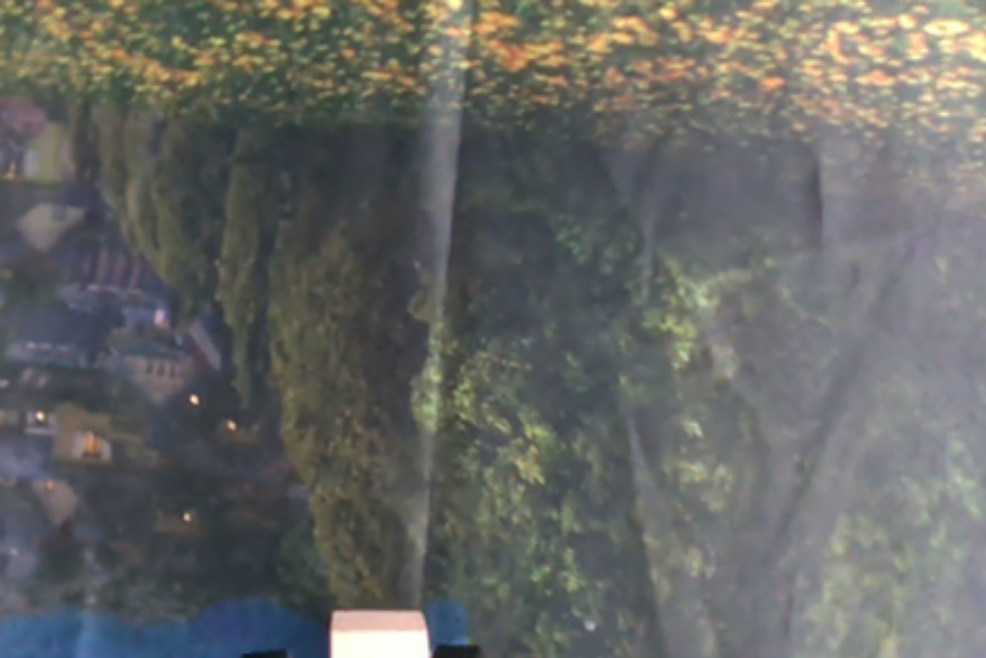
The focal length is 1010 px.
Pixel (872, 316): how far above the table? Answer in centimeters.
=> Its height is 0.0 cm.
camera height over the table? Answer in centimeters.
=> It's 33.4 cm up.
